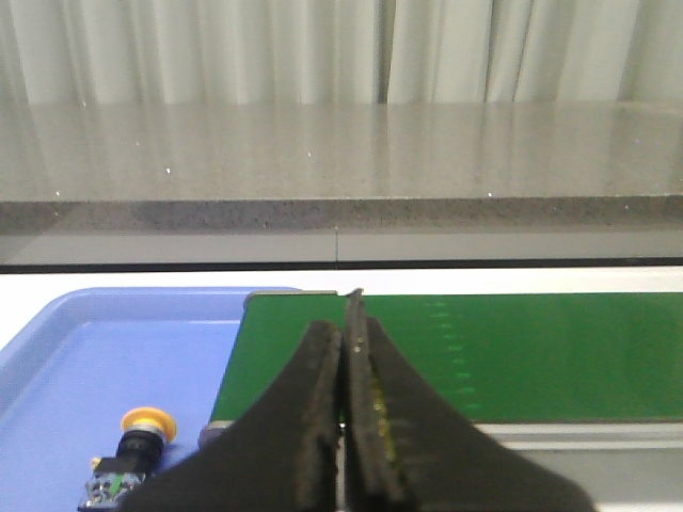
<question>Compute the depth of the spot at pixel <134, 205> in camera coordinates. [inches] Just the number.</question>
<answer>23.8</answer>
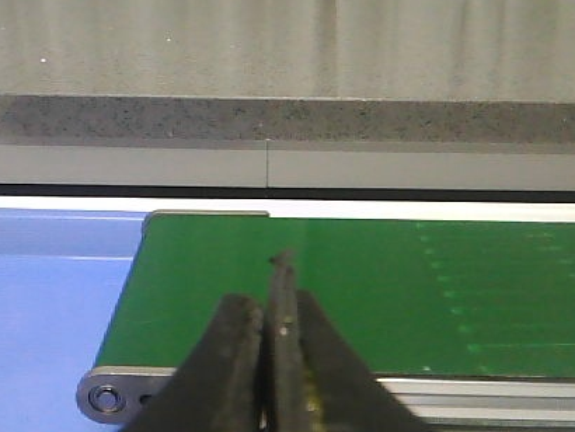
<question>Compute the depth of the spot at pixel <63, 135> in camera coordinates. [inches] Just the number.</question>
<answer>23.5</answer>
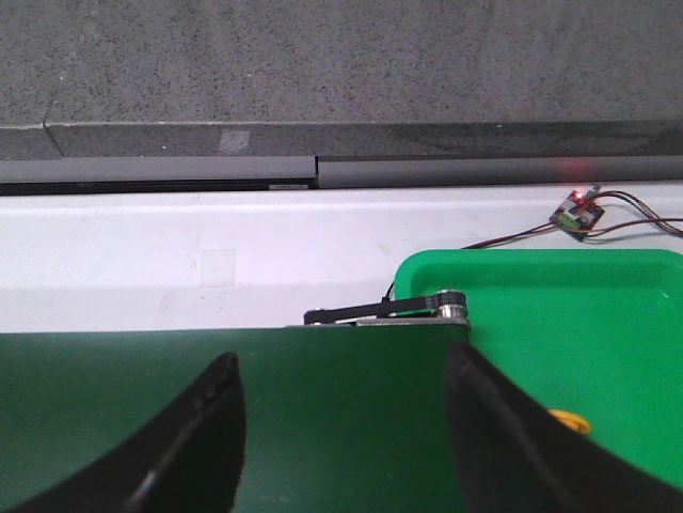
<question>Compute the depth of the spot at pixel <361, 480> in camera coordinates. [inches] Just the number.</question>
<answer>12.1</answer>
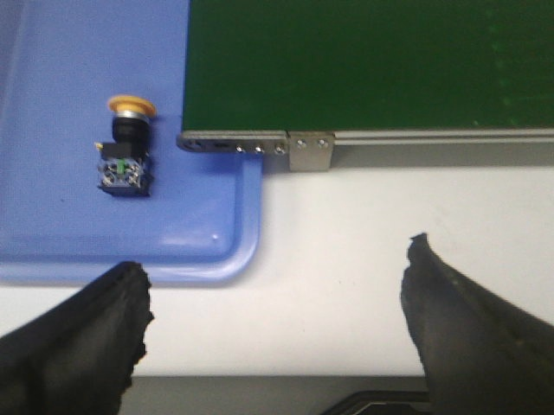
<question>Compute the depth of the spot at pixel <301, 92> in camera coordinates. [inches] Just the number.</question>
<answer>12.3</answer>
